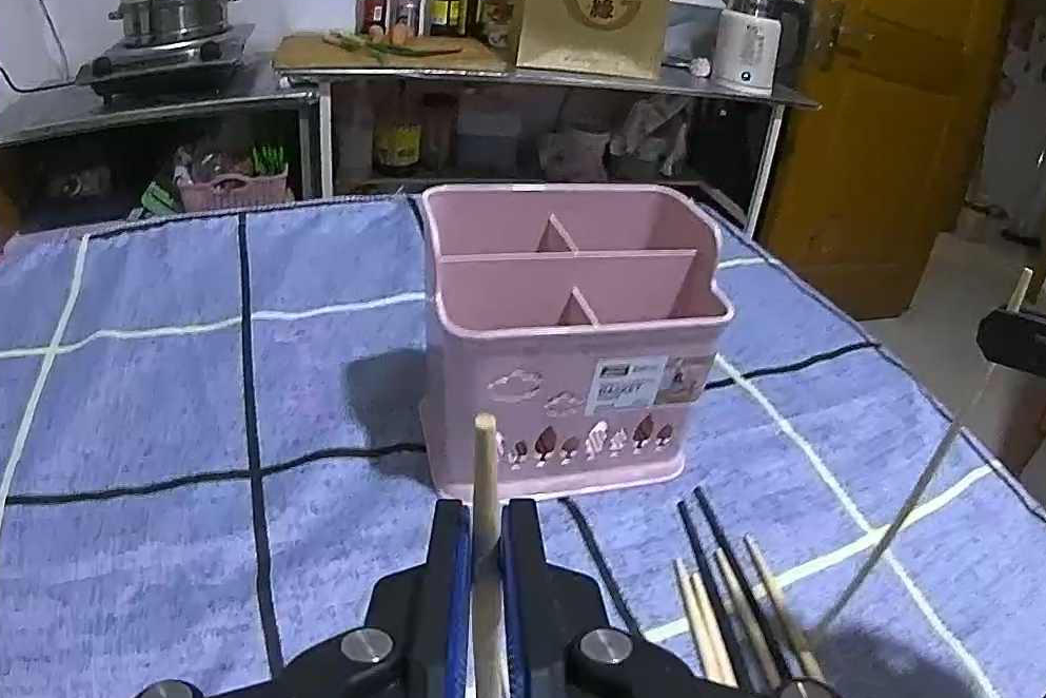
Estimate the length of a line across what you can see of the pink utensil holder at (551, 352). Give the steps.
Actual span ≈ 17.2 cm
Opposite edges: (575, 185), (580, 492)
Span in pixels = √((580 - 575)² + (492 - 185)²) = 307 px
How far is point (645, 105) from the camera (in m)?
1.493
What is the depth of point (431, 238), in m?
0.301
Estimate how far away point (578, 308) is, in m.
0.322
